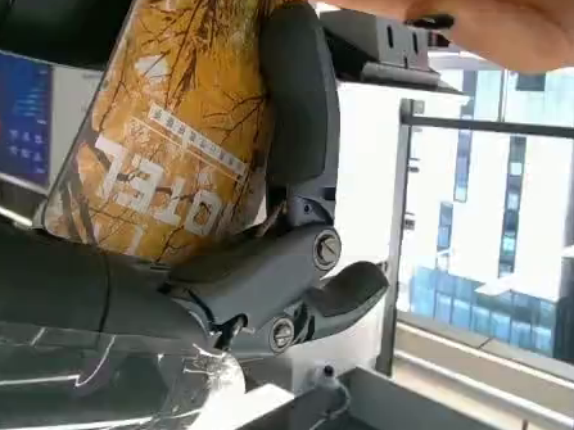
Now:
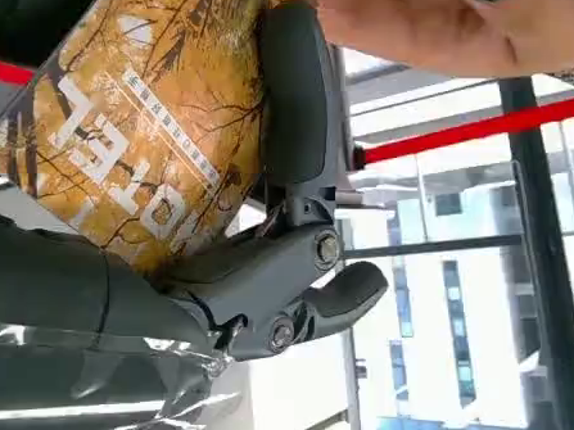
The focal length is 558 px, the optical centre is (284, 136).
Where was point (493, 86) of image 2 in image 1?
out of view
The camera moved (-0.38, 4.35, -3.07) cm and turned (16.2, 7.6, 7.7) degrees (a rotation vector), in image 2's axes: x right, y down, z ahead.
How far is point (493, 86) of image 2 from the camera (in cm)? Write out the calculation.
Match in image 1: out of view, so can't triangulate
Depth ≈ 356.7 cm
